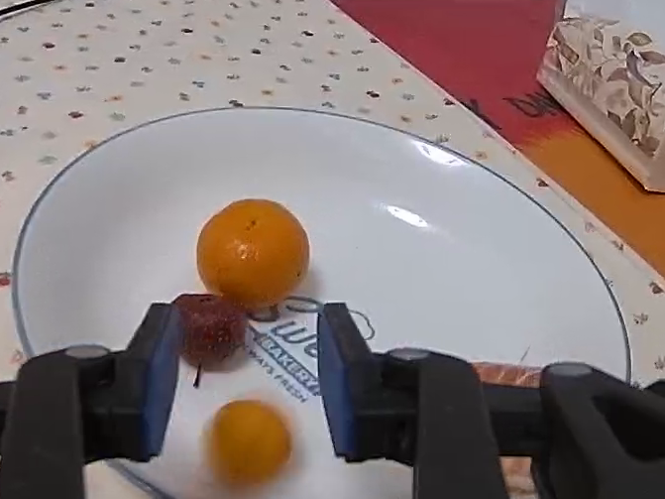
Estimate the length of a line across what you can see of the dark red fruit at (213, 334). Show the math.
Real span: about 2.4 cm
Opposite edges: (208, 294), (219, 368)
Span in the image = sqrt((219 - 208)^2 + (368 - 294)^2) = 75 px
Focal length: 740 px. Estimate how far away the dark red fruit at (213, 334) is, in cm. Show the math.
Depth = focal length * real span / span in the image = 740 * 2.4 / 75 = 23.7 cm
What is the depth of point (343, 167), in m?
0.312
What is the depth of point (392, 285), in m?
0.282
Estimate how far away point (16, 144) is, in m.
0.335
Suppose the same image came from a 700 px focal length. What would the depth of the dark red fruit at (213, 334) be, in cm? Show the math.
Depth = focal length * real span / span in the image = 700 * 2.4 / 75 = 22.4 cm
